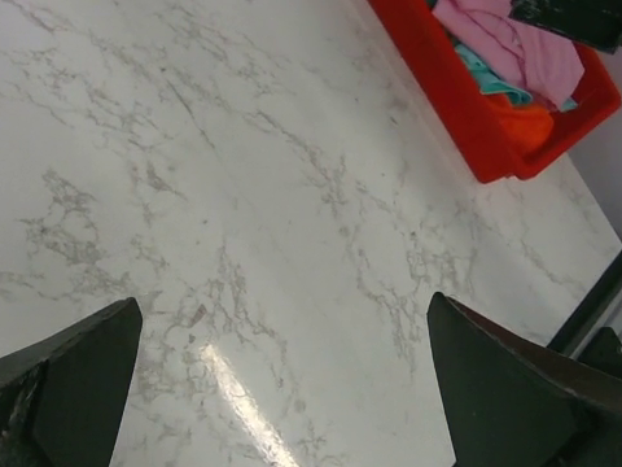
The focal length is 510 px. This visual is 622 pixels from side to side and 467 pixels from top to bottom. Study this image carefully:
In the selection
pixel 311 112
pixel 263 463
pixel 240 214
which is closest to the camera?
pixel 263 463

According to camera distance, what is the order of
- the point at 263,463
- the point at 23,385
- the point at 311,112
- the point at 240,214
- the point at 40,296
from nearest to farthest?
the point at 23,385 → the point at 40,296 → the point at 263,463 → the point at 240,214 → the point at 311,112

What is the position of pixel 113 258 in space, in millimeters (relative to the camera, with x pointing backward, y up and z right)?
(-448, -23, -178)

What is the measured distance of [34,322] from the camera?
0.405 metres

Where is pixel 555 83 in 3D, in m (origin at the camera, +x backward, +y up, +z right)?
(-0.675, 0.194, 0.316)

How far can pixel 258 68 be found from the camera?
577mm

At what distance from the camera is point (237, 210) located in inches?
20.42

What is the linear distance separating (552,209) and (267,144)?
45.3 cm

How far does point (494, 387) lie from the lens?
10.3 cm

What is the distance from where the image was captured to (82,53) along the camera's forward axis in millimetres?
484

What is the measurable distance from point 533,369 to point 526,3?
38.2 cm

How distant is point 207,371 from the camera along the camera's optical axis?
18.19 inches

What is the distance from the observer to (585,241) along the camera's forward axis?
0.774 m

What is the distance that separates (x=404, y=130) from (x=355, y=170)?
0.342ft

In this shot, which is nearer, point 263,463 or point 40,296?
point 40,296

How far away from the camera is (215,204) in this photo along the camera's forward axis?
50.9cm

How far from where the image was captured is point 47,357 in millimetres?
94

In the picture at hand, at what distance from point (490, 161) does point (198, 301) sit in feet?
1.357

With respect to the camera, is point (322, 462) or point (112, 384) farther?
point (322, 462)

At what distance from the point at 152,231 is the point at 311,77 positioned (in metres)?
0.274

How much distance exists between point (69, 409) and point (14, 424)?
0.065ft

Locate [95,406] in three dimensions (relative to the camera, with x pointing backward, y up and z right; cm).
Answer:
(-11.1, -3.9, -4.9)

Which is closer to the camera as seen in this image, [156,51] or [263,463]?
[263,463]
